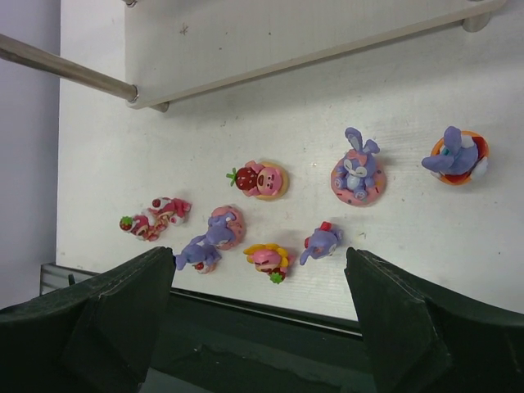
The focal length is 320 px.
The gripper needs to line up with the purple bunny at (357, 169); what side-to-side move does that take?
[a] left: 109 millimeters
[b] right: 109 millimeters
b
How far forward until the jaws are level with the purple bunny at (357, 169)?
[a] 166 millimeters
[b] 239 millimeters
a
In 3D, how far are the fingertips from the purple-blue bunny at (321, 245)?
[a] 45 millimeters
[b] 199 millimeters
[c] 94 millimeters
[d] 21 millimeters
b
